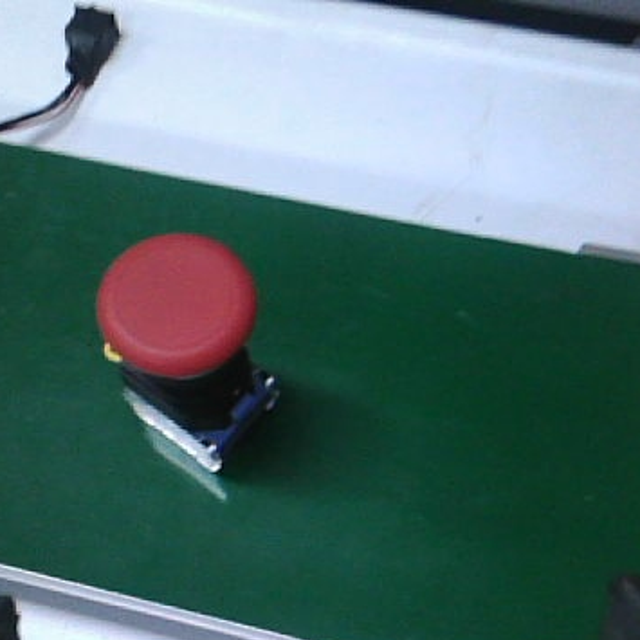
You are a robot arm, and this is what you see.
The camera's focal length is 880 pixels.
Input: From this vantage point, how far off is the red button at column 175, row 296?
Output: The depth is 20.7 cm.
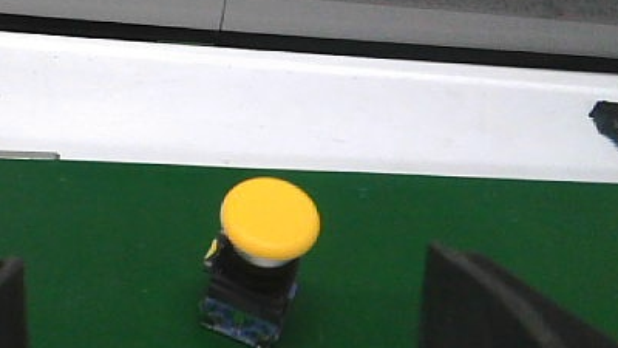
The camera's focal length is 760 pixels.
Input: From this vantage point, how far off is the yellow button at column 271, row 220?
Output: The depth is 29.1 cm.
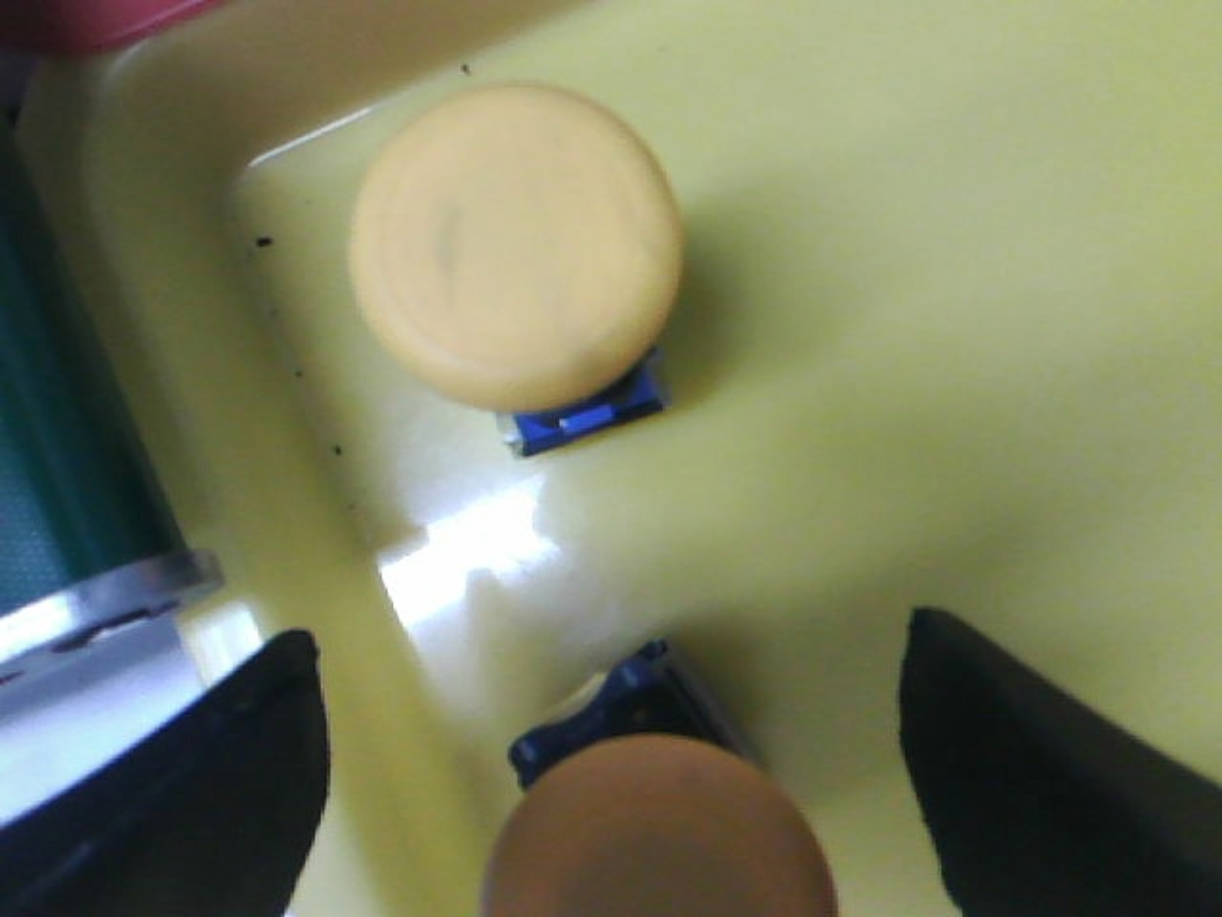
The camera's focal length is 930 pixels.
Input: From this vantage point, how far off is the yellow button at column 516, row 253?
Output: The depth is 10.0 cm.
